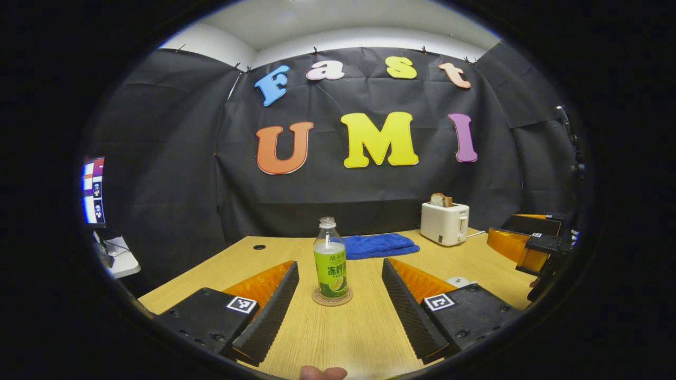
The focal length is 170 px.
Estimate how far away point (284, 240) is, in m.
0.69
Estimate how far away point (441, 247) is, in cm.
48.2
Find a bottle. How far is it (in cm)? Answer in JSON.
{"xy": [330, 258], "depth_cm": 27.4}
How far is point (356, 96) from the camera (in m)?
0.70
